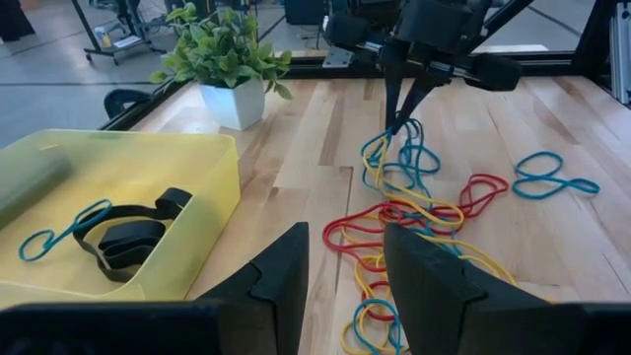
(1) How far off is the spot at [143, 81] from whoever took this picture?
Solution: 294.6 centimetres
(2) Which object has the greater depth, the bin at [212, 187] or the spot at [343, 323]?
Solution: the bin at [212, 187]
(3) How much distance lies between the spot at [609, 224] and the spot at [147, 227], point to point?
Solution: 40.9 centimetres
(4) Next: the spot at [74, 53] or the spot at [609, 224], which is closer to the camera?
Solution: the spot at [609, 224]
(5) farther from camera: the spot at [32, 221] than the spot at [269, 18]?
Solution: no
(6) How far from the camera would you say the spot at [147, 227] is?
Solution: 28.8 centimetres
